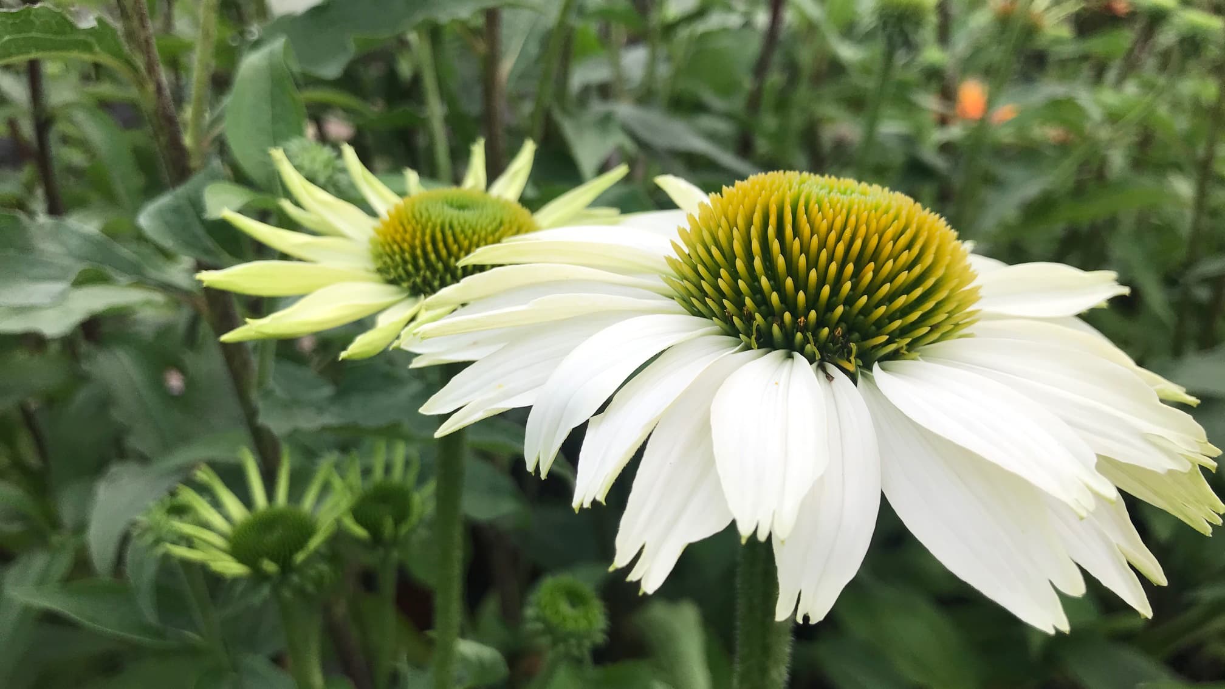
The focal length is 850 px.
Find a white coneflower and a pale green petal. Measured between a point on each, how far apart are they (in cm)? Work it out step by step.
White coneflower: at (832, 392), depth: about 10.0 cm
Pale green petal: at (282, 279), depth: about 11.7 cm
Gap in the image plane: about 7.3 cm
Depth gap = 11.7 - 10.0 = 1.7 cm
Distance = sqrt(gap in the image plane^2 + depth gap^2) = sqrt(7.3^2 + 1.7^2) = 7.5 cm
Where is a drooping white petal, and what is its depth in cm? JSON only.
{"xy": [833, 511], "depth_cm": 8.7}
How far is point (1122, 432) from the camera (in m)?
0.094
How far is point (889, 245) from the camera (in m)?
0.118
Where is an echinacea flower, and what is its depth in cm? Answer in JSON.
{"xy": [384, 246], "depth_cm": 13.1}
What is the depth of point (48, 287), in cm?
11.8
